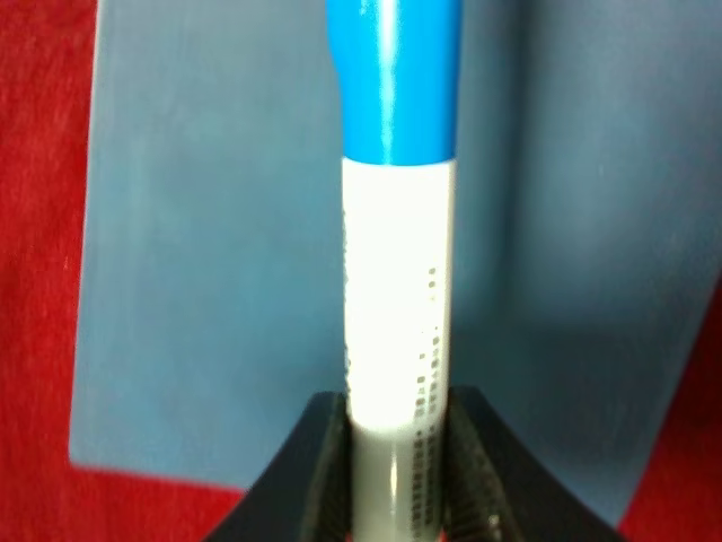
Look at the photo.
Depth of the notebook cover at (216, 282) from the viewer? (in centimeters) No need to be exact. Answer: 17cm
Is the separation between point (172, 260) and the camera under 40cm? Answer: yep
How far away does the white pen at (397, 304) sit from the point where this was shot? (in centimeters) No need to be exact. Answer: 9cm
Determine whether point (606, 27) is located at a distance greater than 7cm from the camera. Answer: yep
